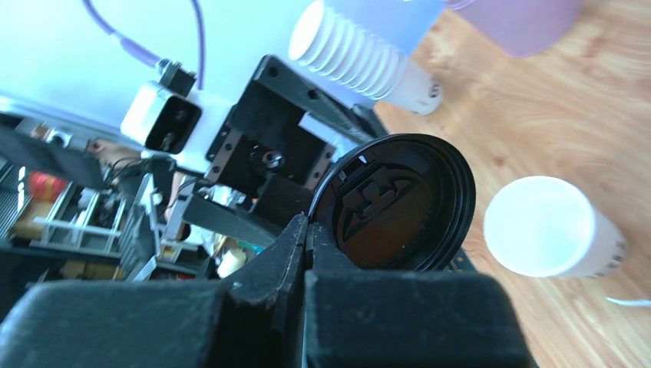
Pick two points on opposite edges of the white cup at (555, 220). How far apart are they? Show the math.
True size ≈ 8.2 cm
Endpoints: (555, 178), (555, 275)
Size in the image = 275 - 178 = 97 px
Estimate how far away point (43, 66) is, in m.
0.636
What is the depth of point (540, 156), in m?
0.407
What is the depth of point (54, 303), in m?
0.033
